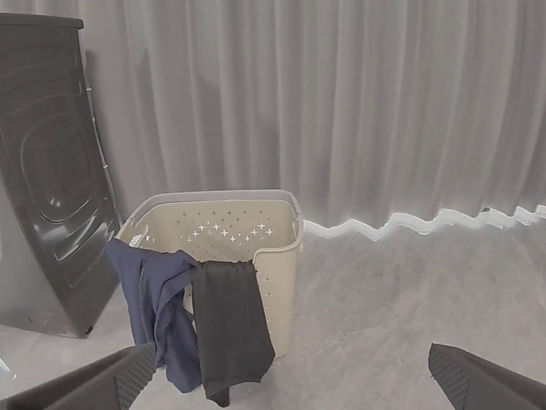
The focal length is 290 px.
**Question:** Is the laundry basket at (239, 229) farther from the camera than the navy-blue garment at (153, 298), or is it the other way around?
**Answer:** The laundry basket lies farther out.

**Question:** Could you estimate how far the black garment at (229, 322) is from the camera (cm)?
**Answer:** It's 51.9 cm away.

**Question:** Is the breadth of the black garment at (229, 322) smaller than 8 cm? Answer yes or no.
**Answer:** no

